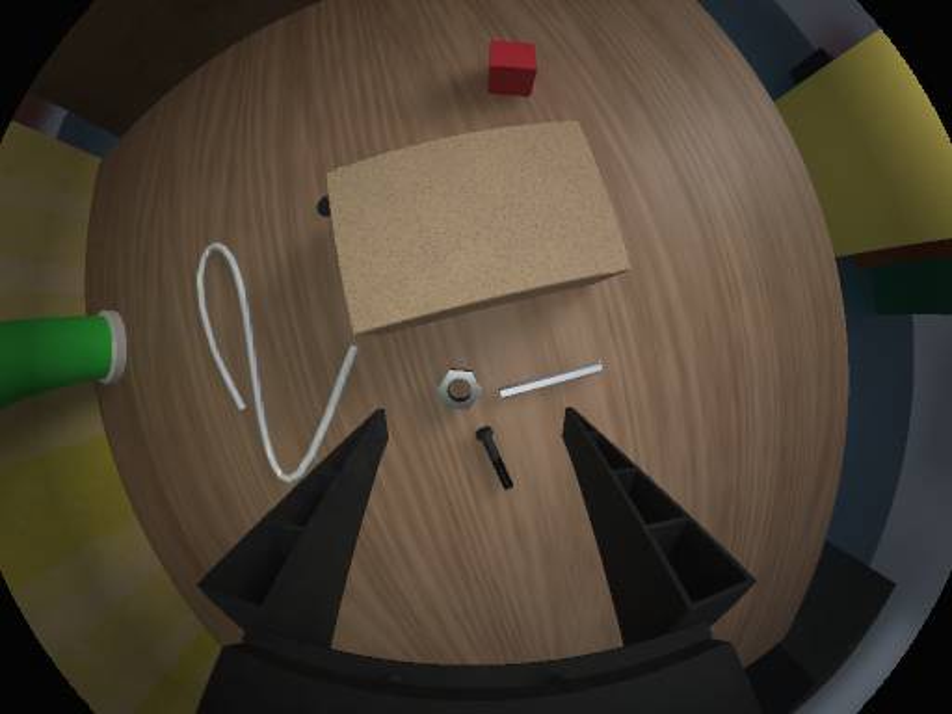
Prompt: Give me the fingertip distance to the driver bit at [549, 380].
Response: approximately 8.8 cm

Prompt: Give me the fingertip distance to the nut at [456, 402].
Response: approximately 6.5 cm

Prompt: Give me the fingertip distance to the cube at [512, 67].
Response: approximately 25.7 cm

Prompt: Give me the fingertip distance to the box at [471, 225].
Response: approximately 10.3 cm

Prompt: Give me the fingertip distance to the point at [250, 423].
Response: approximately 21.0 cm

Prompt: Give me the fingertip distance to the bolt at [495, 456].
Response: approximately 8.1 cm

